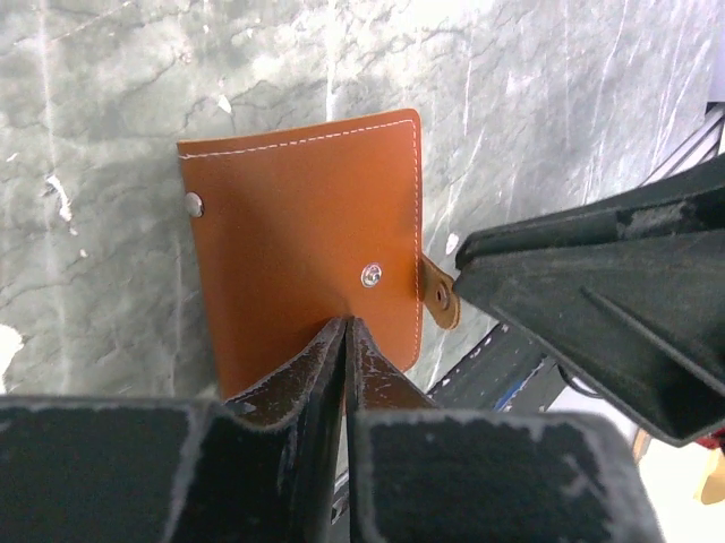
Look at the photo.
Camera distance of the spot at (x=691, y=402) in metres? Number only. 0.127
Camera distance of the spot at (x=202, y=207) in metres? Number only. 0.118
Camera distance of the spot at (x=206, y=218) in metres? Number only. 0.120
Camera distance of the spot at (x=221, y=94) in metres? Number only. 0.122
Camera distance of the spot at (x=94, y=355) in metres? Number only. 0.118
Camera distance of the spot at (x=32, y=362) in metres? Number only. 0.108
